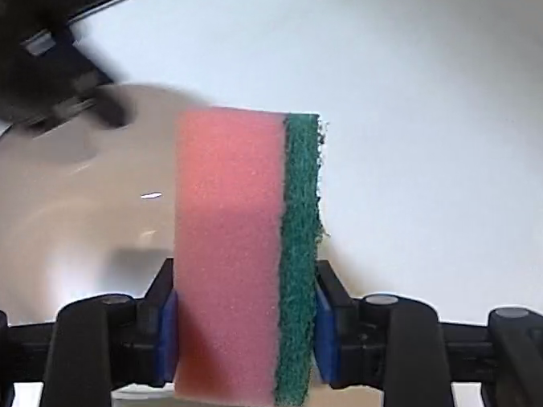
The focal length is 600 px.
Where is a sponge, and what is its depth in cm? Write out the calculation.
Pixel: (247, 227)
Edge pixels: (244, 404), (249, 111)
Size in pixels = sqrt((249 - 244)^2 + (404 - 111)^2) = 293 px
Physical size ≈ 6.4 cm
Depth = focal length * physical size / size in pixels = 600 * 6.4 / 293 = 13.1 cm
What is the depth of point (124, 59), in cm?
43.5
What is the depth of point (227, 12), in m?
0.488
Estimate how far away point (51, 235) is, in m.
0.327
